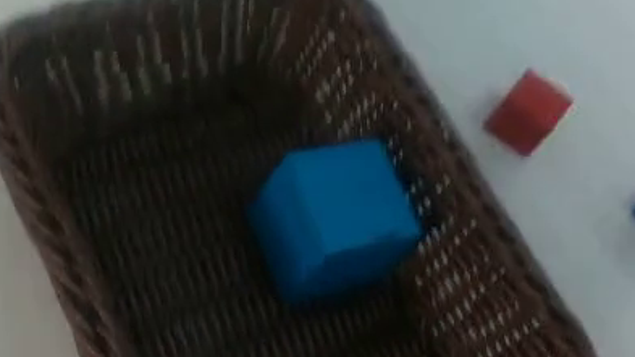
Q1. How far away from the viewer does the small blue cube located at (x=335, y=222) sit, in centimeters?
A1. approx. 42 centimetres

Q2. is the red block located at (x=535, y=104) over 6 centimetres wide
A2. no

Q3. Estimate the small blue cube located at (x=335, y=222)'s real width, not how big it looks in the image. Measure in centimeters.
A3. approx. 7 centimetres

